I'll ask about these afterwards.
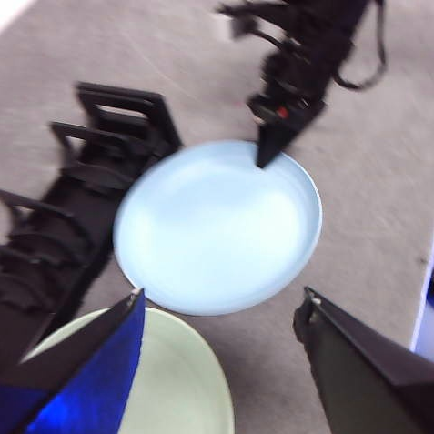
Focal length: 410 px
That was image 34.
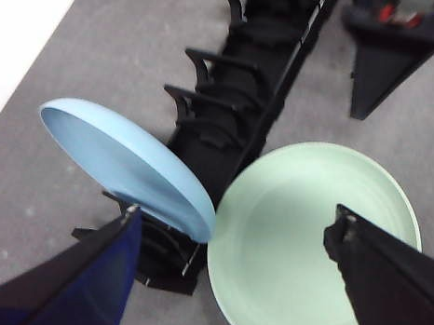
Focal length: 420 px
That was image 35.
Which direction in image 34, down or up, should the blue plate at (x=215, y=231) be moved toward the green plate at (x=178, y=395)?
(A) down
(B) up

(A) down

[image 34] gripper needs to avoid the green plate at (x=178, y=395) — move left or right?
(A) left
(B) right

(B) right

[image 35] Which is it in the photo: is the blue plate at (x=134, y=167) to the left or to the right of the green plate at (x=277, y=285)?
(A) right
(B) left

(B) left

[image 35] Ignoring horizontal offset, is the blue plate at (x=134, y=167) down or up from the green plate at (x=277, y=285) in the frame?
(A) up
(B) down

(A) up

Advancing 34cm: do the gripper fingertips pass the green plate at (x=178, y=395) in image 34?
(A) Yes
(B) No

(A) Yes

